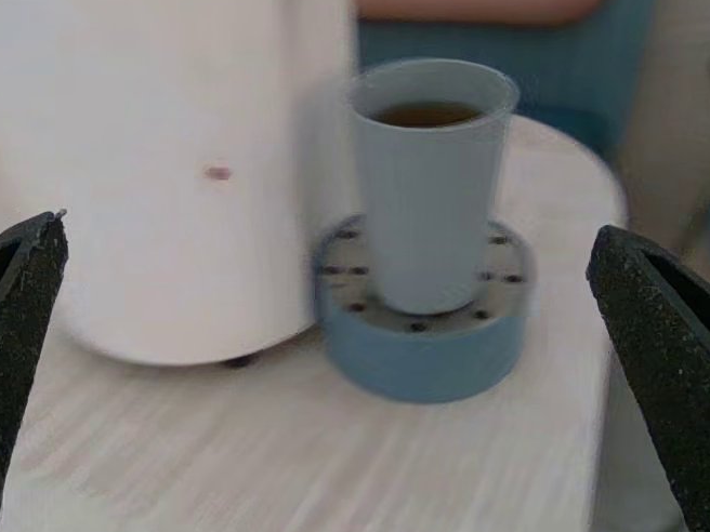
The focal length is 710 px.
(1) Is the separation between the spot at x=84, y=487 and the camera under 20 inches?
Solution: yes
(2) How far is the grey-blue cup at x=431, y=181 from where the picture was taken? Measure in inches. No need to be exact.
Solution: approx. 13 inches
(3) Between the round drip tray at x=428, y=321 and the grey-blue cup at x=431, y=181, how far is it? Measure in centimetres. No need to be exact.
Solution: approx. 8 centimetres
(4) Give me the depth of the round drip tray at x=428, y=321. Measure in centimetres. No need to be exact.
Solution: approx. 38 centimetres
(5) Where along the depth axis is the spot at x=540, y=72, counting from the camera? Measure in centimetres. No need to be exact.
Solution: approx. 122 centimetres
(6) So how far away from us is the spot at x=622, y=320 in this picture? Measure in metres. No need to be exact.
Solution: approx. 0.13 metres
